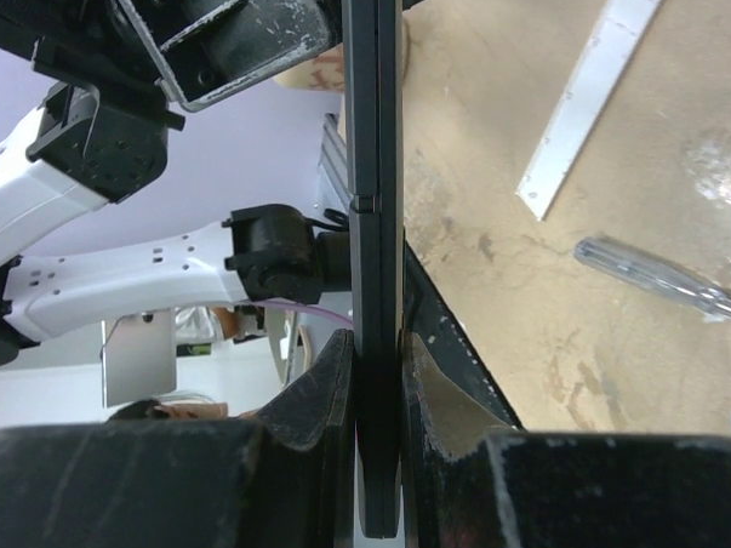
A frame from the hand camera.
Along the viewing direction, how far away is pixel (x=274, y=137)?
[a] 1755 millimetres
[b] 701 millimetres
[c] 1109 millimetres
b
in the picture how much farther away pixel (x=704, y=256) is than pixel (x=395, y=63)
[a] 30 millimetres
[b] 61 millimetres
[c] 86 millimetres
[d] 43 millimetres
c
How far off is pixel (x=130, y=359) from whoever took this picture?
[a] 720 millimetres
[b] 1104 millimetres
b
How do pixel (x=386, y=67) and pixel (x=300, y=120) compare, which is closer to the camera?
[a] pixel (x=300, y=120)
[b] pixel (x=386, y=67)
b
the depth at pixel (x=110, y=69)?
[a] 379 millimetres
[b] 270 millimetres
b
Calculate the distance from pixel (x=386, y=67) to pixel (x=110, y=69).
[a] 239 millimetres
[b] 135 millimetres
a
